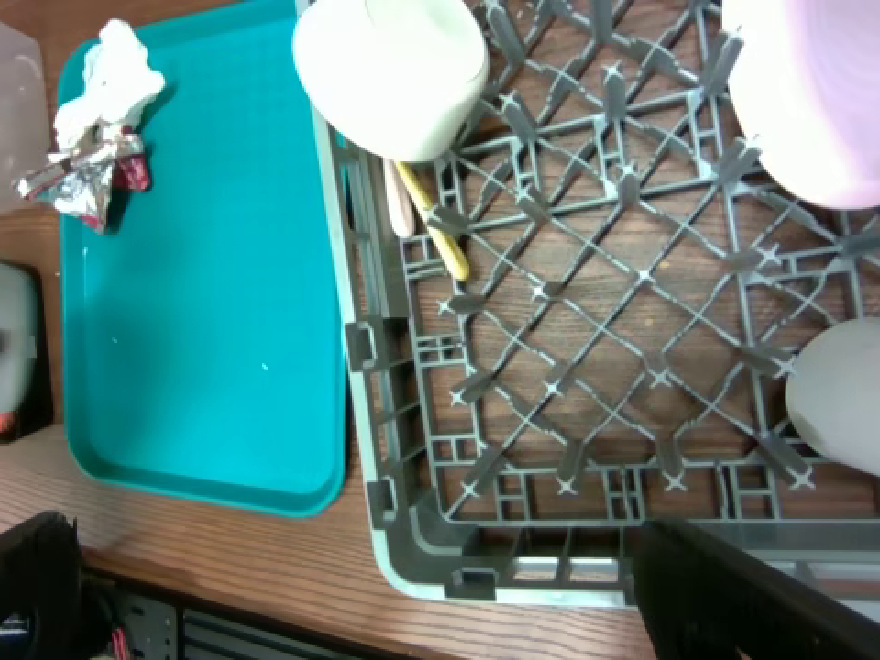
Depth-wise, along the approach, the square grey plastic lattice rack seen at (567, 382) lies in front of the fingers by two hundred sixty-nine millimetres.
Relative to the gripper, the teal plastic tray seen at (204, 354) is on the left.
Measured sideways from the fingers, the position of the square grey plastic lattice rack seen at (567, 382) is one hundred thirty-seven millimetres right.
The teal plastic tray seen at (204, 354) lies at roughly five hundred twenty-one millimetres from the camera.
